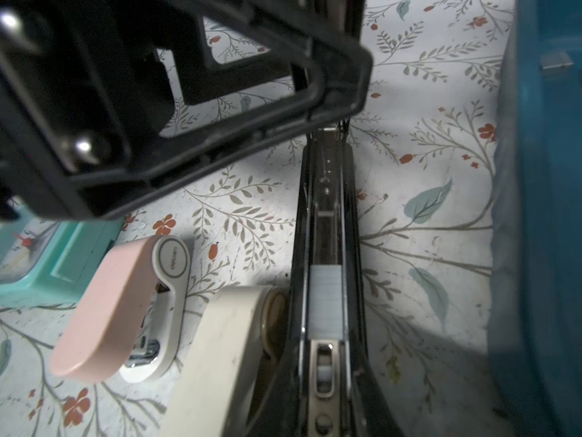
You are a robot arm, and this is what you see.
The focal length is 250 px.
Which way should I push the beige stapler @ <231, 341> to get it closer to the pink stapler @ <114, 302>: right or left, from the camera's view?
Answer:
left
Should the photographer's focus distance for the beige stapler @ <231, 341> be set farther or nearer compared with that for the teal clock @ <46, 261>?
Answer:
nearer
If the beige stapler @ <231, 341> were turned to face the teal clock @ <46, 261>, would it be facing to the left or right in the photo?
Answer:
left
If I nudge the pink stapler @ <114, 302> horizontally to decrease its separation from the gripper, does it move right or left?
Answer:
right
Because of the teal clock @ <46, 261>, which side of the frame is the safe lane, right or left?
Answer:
right
